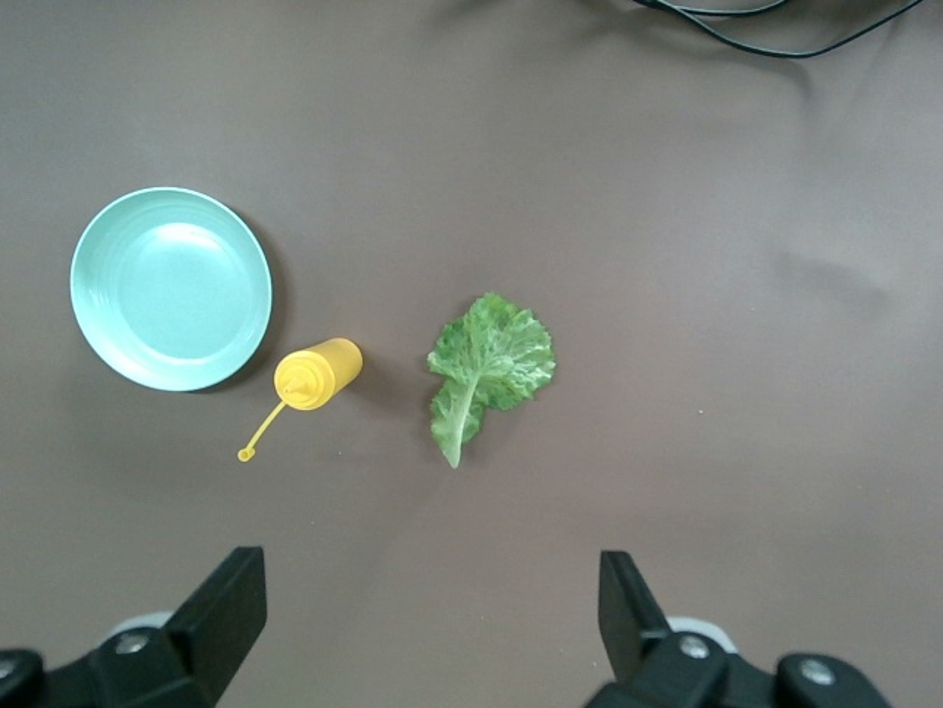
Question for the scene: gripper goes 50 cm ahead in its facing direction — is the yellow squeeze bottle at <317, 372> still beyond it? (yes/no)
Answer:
no
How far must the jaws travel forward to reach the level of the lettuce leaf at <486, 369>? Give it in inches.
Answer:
16.1 in
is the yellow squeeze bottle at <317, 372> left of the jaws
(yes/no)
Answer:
yes
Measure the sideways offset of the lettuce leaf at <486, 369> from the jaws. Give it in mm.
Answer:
26 mm right
